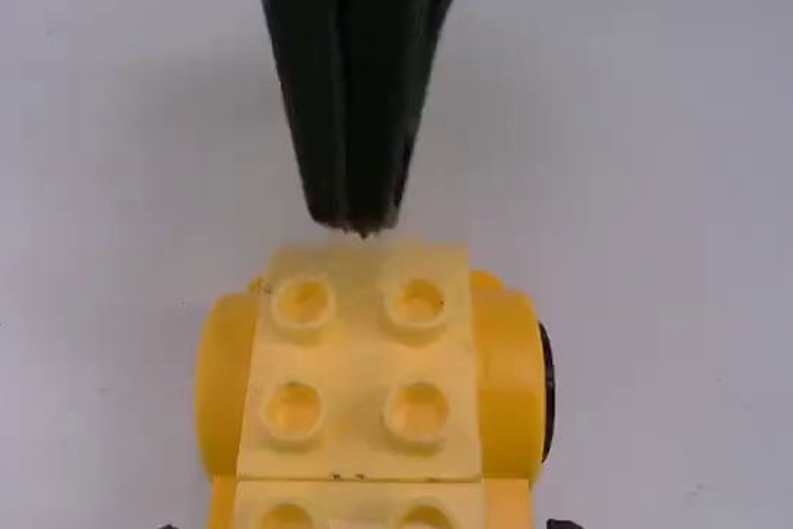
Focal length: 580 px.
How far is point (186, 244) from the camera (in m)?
0.14
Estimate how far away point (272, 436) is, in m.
0.07
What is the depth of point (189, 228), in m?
0.15
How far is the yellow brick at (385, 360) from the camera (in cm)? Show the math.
Physical span ≈ 3.0 cm
Endpoints: (253, 358), (475, 363)
Span in the image = √((475 − 253)² + (363 − 358)²) = 222 px
Depth = focal length × physical span / span in the image = 580 × 3.0 / 222 = 7.8 cm
